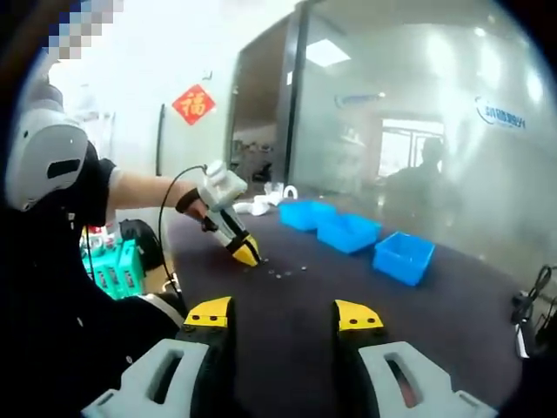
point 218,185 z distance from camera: 30 cm
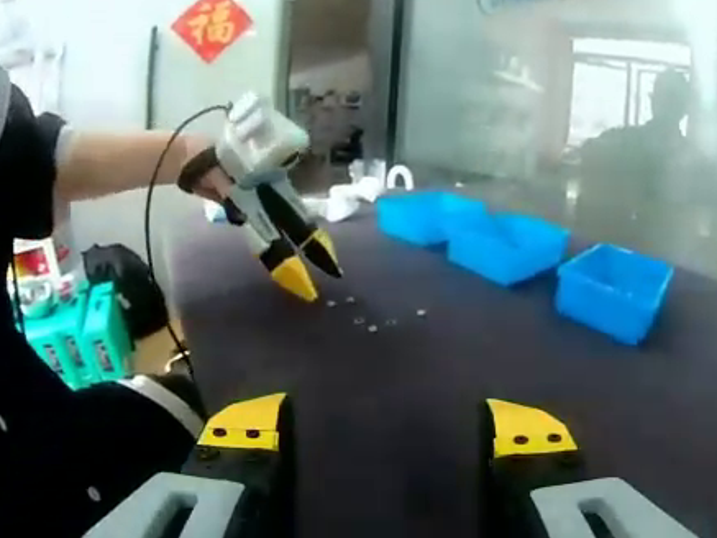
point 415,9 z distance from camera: 81 cm
